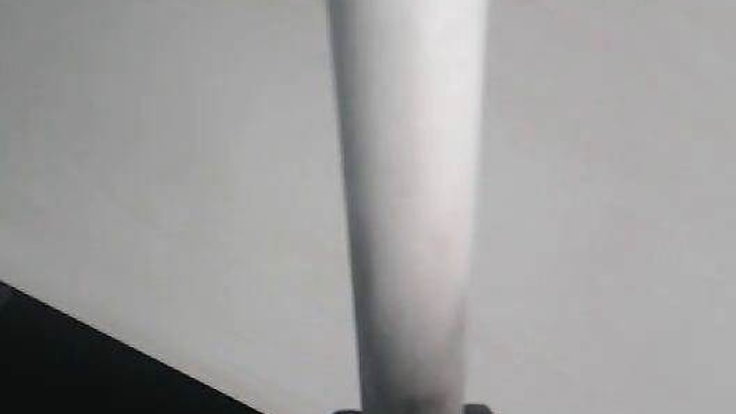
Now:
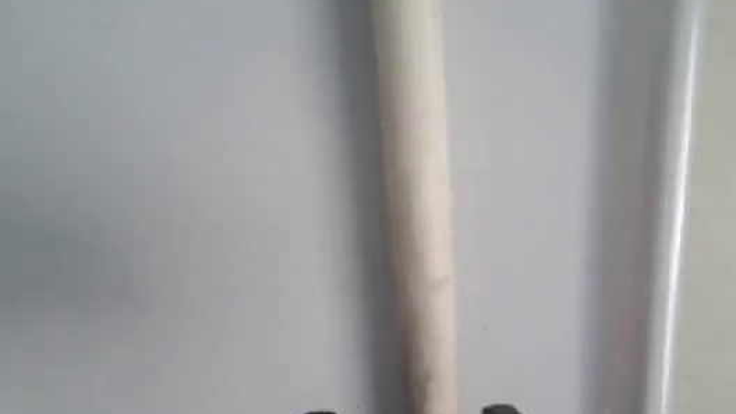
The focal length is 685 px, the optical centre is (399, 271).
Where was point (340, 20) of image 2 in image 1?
out of view
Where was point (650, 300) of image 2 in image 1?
out of view
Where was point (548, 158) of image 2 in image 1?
out of view
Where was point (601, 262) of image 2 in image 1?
out of view
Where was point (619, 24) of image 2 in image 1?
out of view
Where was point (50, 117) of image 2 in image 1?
out of view
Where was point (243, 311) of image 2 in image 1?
out of view
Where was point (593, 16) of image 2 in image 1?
out of view
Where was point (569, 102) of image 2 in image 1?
out of view
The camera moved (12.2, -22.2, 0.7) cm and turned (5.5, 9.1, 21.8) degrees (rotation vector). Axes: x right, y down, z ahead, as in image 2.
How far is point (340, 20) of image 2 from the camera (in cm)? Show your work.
Same point in image 1: out of view, so can't triangulate
Depth: about 15.8 cm
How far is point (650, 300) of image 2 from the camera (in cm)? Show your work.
Same point in image 1: out of view, so can't triangulate
Depth: about 18.0 cm
